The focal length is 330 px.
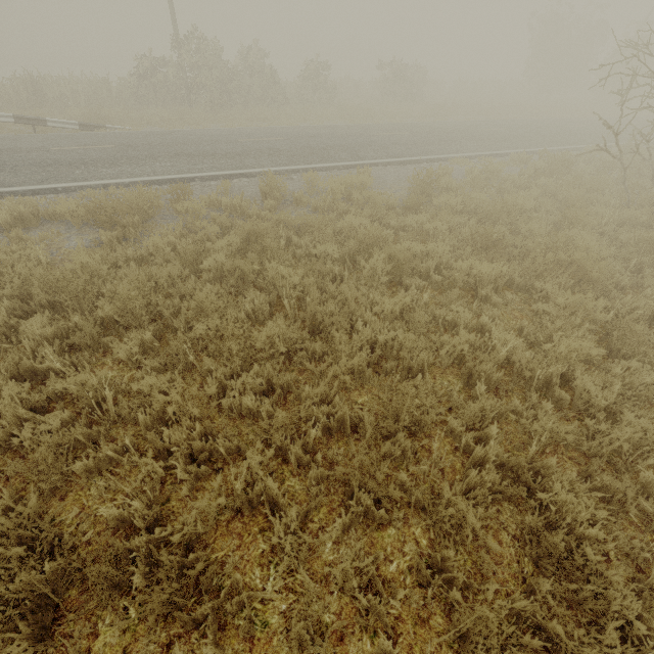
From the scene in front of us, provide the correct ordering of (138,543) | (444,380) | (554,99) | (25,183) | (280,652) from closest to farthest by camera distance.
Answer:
(280,652)
(138,543)
(444,380)
(25,183)
(554,99)

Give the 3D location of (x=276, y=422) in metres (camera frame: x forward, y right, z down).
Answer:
(3.04, -0.47, 0.89)

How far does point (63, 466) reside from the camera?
2805mm

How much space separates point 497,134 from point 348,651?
1876cm

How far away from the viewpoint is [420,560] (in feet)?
7.63

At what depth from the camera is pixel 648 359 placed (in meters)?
4.11

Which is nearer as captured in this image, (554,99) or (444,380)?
(444,380)

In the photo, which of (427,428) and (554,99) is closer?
(427,428)

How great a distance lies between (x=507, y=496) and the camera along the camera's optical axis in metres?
2.79

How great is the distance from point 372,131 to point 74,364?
15.1 metres

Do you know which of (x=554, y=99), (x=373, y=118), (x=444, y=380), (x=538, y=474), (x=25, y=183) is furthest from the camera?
(x=554, y=99)

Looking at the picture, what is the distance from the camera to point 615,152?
45.1 ft

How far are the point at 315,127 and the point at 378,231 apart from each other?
12.3 m

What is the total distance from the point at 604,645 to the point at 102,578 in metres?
3.28

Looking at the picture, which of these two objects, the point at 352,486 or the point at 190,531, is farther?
the point at 352,486

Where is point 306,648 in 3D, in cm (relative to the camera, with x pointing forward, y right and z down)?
(216, -14, 212)

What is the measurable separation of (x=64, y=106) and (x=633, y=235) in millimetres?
24540

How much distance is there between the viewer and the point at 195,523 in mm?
2467

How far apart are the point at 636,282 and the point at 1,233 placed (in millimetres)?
11828

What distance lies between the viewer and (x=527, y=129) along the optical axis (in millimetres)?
16594

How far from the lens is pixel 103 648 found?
2129mm

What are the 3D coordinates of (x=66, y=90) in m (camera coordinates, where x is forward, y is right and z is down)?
(16.78, -13.35, -12.14)

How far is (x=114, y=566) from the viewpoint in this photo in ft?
7.53
